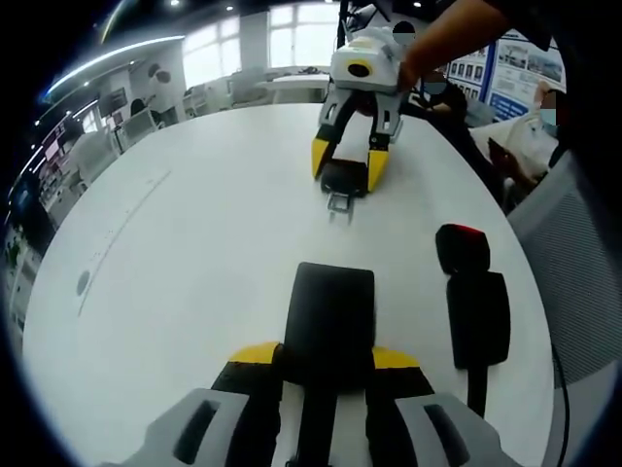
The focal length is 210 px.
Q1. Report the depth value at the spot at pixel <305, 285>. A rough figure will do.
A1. 5 inches

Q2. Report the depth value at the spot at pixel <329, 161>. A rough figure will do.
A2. 9 inches

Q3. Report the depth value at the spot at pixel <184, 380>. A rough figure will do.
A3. 4 inches

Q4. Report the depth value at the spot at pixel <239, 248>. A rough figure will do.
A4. 7 inches

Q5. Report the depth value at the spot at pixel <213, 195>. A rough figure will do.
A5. 9 inches

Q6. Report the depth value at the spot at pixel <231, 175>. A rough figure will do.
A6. 10 inches

